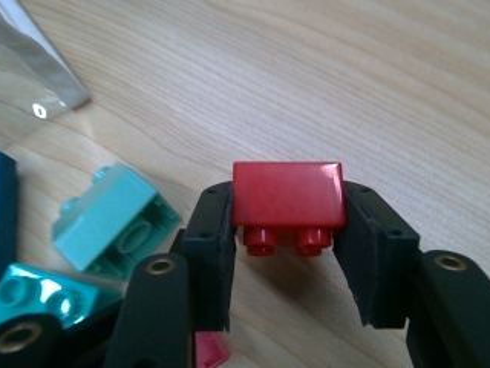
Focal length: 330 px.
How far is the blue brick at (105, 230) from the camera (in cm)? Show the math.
True size ≈ 3.2 cm
Edge pixels: (73, 265), (149, 185)
Size in pixels = √((149 - 73)² + (265 - 185)²) = 110 px
Depth = focal length · true size / size in pixels = 330 · 3.2 / 110 = 9.6 cm
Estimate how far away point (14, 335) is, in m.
0.055
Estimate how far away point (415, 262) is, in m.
0.070
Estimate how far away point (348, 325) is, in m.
0.114
